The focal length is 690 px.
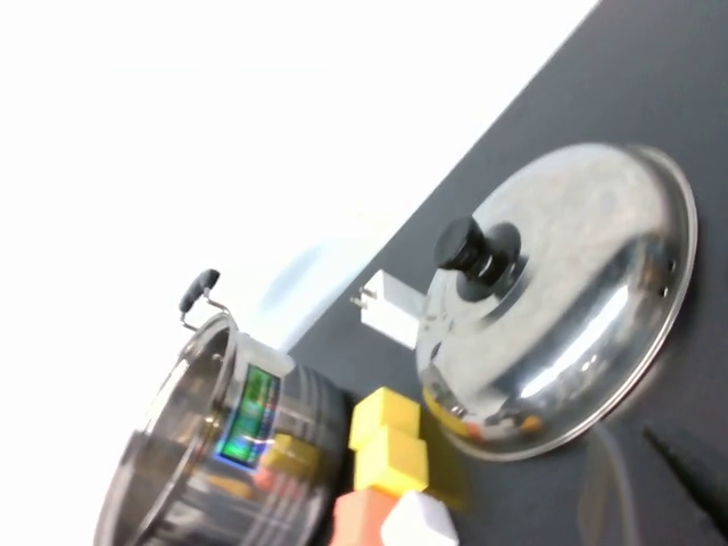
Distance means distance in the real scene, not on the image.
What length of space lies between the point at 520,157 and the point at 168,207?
373 millimetres

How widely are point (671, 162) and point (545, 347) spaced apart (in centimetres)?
14.9

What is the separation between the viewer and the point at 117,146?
69.3cm

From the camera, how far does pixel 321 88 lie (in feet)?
2.153

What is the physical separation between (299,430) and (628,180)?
31.3 cm

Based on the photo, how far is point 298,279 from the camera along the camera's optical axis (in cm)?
80.1

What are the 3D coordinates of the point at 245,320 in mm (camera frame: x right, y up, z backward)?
(-142, -39, -840)

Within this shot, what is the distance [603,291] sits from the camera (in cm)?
36.4

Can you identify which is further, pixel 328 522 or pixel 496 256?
pixel 328 522

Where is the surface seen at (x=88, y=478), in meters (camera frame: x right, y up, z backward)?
(-0.404, -0.282, -1.028)

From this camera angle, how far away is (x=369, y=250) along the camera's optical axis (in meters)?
0.775

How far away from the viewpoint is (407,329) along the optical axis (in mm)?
562

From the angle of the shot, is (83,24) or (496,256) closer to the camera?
(496,256)

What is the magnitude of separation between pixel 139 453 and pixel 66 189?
0.290 m

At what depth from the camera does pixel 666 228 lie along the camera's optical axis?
0.371 meters

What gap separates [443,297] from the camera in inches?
18.81

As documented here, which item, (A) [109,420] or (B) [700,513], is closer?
(B) [700,513]

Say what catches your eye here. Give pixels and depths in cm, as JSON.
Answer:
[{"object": "pot", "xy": [217, 456], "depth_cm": 51.5}]
